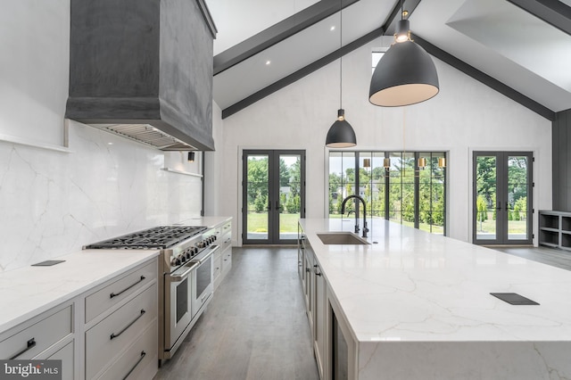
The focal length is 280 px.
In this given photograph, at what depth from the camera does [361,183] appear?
6555 mm

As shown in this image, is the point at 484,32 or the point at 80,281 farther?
the point at 484,32

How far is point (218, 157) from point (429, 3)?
5.05 meters

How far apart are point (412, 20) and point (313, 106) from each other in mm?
2693

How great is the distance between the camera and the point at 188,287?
2367 mm

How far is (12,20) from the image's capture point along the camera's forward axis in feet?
5.05

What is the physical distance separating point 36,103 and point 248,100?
486cm

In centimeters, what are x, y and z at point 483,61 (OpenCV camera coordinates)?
(428, -279, 601)

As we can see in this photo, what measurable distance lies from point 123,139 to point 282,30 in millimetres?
2997

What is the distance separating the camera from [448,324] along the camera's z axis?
2.80ft

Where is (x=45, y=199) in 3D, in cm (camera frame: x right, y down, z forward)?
(-150, 6, 173)

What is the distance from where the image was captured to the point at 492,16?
4988 mm

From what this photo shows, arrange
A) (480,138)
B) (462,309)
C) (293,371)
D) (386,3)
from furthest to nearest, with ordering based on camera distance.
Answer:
(480,138)
(386,3)
(293,371)
(462,309)

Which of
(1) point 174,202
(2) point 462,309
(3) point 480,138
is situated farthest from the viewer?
(3) point 480,138

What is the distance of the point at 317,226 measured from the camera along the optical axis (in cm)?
334

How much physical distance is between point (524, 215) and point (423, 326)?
25.5 feet

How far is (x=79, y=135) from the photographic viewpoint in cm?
203

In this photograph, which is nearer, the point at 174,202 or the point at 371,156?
the point at 174,202

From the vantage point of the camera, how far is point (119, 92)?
73.4 inches

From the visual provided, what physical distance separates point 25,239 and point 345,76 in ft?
20.9

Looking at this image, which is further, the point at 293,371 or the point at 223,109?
the point at 223,109

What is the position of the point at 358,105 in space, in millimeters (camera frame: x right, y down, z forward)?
(1689, -1959, 6445)

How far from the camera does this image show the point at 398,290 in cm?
114
